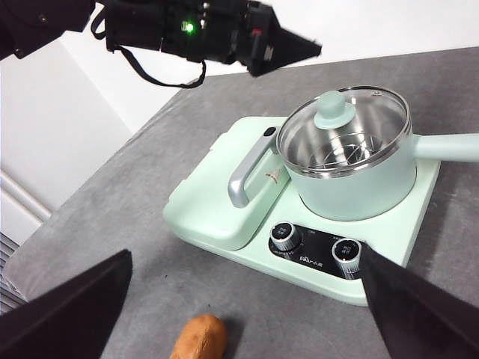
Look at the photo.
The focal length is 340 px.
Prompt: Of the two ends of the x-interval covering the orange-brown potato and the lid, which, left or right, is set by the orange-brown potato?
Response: Left

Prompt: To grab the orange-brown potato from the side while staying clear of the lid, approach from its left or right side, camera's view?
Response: Left

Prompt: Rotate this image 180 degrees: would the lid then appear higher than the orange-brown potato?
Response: No

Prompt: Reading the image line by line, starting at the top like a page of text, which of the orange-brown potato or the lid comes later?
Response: The orange-brown potato

